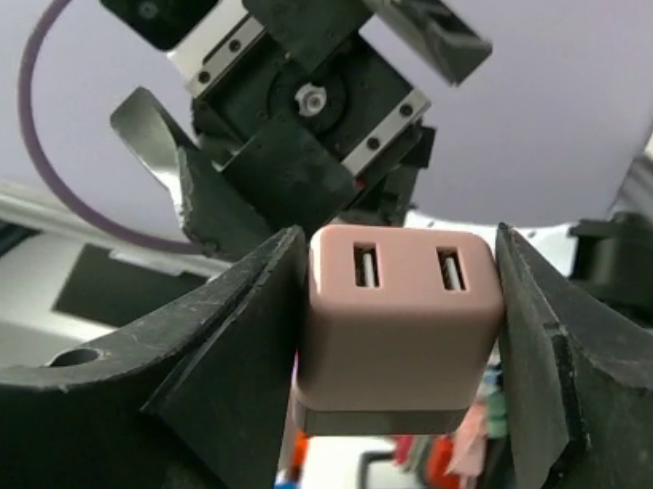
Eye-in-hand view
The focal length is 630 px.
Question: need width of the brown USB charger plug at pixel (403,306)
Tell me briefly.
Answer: The real width of the brown USB charger plug at pixel (403,306) is roughly 3.8 cm.

